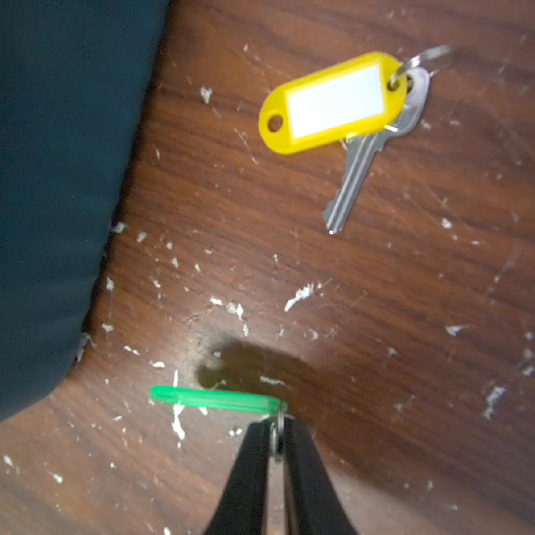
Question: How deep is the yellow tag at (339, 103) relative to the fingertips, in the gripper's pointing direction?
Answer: approx. 0.048 meters

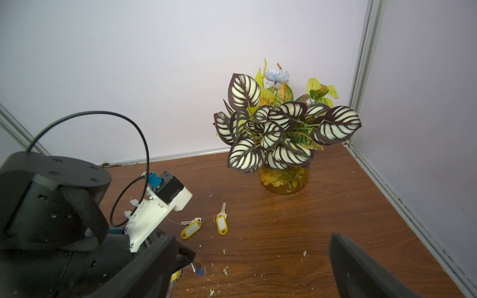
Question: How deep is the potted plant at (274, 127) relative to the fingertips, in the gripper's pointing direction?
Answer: approx. 0.172 meters

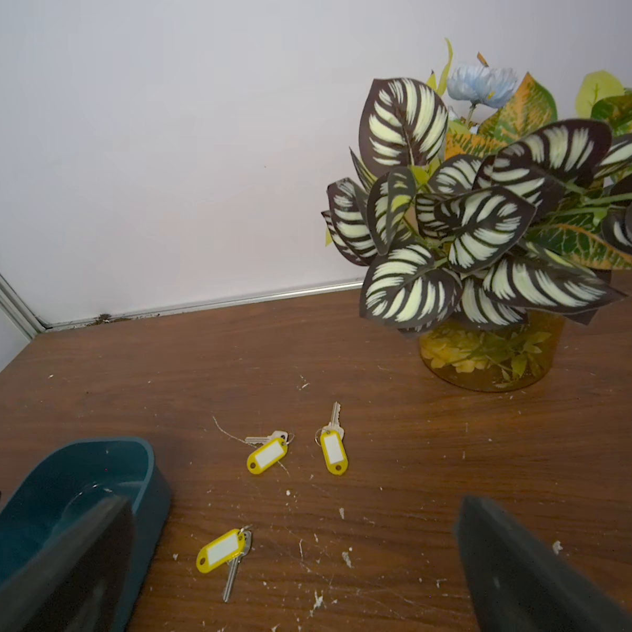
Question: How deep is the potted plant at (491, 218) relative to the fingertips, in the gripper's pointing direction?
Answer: approx. 0.140 meters

